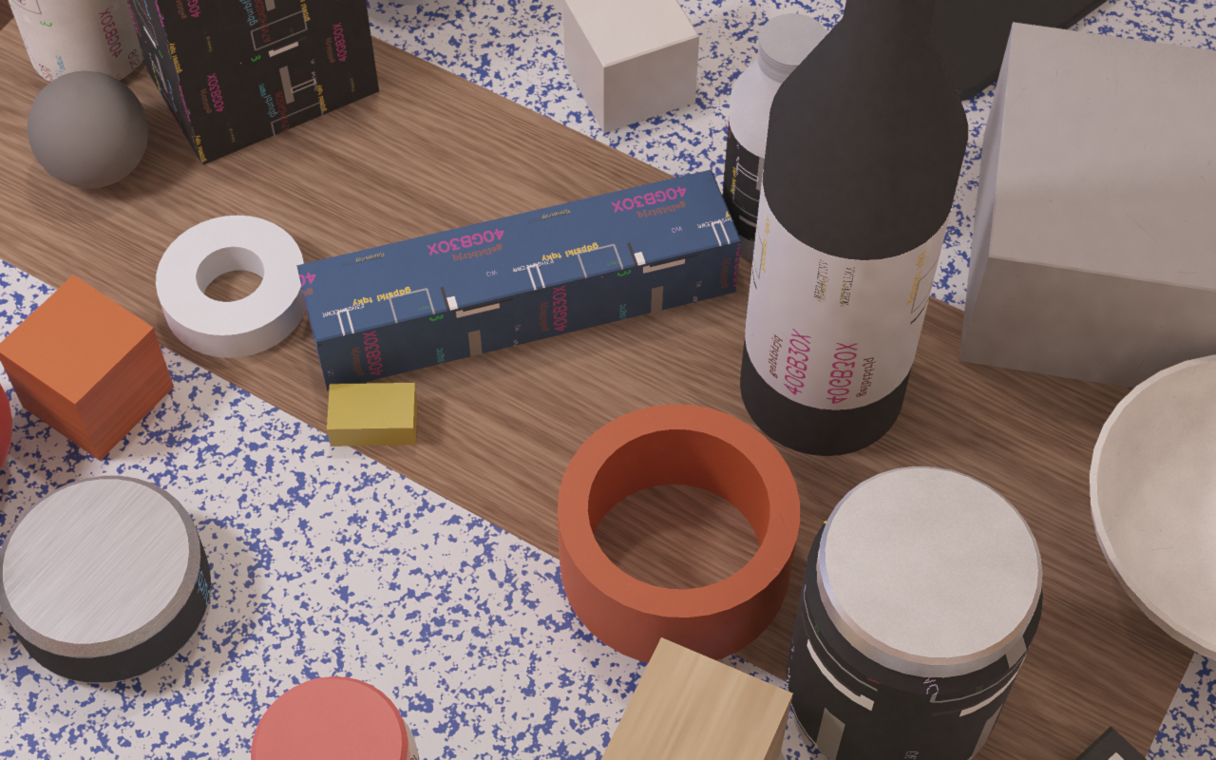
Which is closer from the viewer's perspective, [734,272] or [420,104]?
[734,272]

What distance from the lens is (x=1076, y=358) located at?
0.878 m

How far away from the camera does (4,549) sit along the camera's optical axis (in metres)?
0.807

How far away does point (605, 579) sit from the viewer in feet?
2.570

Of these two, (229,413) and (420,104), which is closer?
(229,413)

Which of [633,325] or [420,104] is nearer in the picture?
[633,325]

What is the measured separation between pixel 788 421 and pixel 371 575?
195mm

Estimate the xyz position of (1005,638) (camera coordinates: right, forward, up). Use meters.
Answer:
(0.144, 0.695, -0.093)

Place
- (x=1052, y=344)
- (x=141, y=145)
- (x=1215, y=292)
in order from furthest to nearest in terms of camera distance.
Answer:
(x=141, y=145), (x=1052, y=344), (x=1215, y=292)

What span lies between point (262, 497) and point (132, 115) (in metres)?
0.204

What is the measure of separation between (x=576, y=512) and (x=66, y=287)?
0.256 meters

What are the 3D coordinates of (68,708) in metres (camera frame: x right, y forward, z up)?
(-0.225, 0.804, -0.137)

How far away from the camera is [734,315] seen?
912 mm

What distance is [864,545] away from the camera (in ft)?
2.344

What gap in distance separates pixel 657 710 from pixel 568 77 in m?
0.380

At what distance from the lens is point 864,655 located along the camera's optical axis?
70.5 cm

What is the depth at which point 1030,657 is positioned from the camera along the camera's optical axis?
0.817 m

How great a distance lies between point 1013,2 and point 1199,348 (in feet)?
0.807

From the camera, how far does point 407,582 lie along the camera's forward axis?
0.836 m

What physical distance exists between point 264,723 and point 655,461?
227 millimetres

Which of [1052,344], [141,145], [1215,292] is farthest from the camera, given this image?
[141,145]

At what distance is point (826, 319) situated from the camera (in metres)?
0.781

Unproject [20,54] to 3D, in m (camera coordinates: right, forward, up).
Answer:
(-0.305, 0.999, 0.169)
